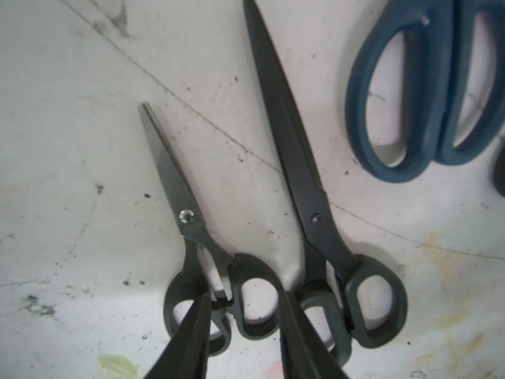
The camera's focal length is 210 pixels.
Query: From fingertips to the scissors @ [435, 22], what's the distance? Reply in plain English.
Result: That's about 0.118 m.
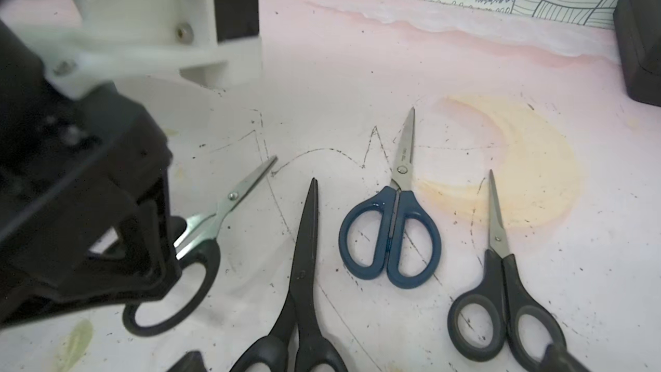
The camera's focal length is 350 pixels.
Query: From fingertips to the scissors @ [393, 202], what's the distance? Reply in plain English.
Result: That's about 0.160 m.
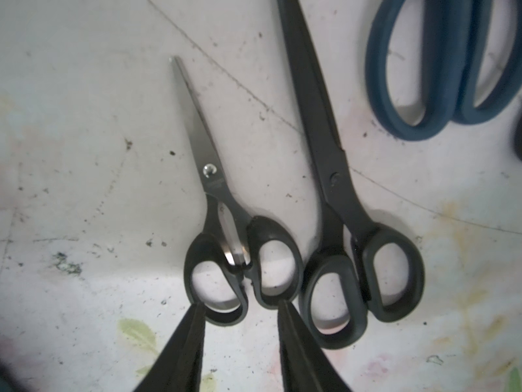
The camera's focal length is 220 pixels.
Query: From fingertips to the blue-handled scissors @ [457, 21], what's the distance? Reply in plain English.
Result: That's about 0.129 m.
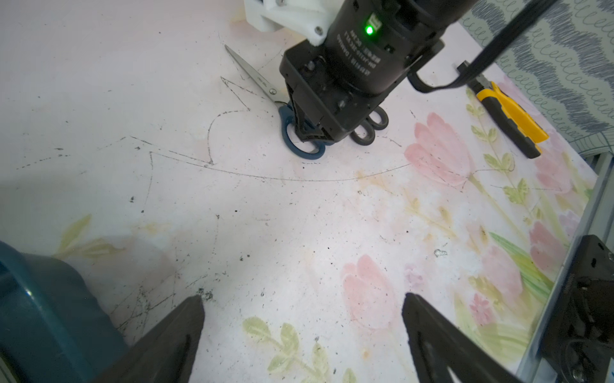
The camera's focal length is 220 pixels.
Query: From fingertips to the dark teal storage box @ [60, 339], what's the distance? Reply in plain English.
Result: That's about 0.122 m.
